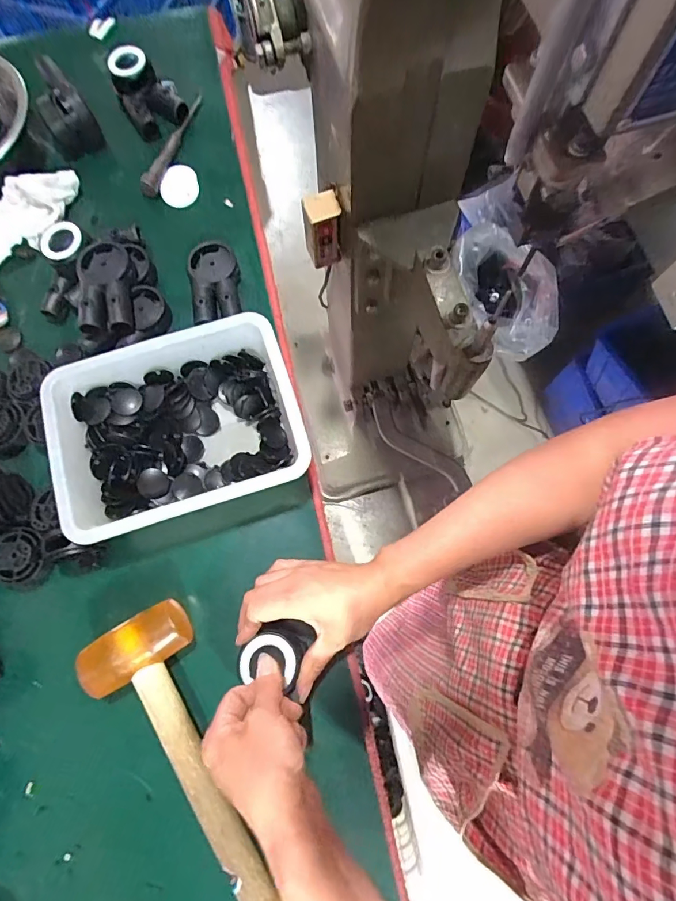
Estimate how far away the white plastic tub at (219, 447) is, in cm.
45.9
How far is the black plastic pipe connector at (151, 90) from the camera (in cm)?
57.7
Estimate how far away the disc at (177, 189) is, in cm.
56.6
